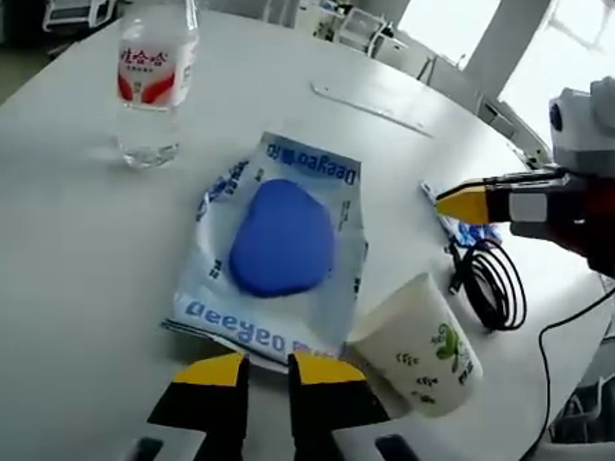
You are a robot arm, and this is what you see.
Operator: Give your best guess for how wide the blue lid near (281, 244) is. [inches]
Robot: Probably around 3 in.
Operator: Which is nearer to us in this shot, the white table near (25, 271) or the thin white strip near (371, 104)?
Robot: The white table.
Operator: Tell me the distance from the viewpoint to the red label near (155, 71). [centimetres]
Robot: Depth: 16 cm.
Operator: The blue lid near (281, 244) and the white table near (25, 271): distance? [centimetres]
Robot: approx 18 cm
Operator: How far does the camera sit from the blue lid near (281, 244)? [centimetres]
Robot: That's 20 cm.
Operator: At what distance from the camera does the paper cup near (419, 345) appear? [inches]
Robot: Around 5 in.
